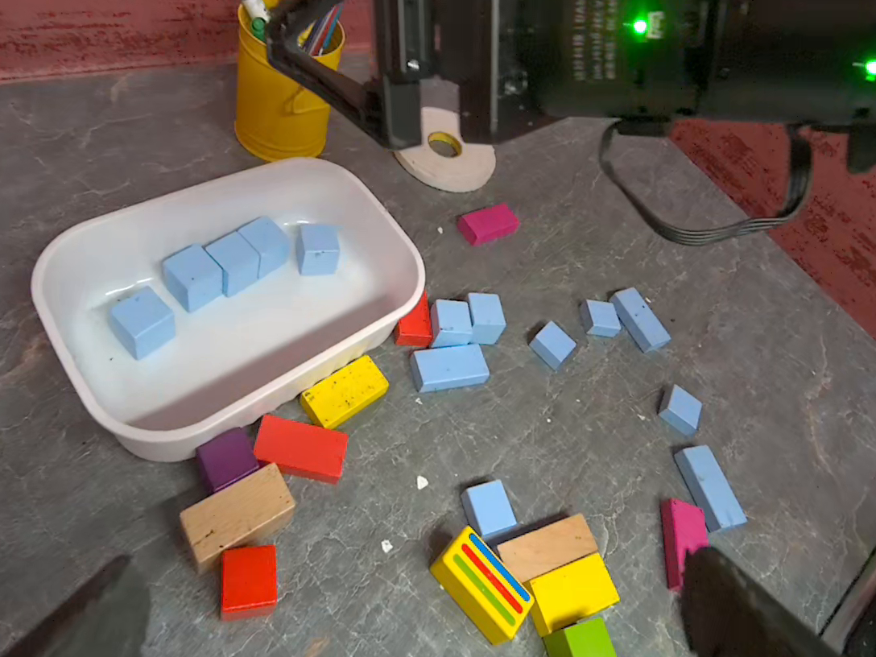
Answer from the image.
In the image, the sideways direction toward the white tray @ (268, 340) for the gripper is left.
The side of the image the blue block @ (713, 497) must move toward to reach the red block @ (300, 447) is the left.
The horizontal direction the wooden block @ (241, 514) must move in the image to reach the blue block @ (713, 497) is right.
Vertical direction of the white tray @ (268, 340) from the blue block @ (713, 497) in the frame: up
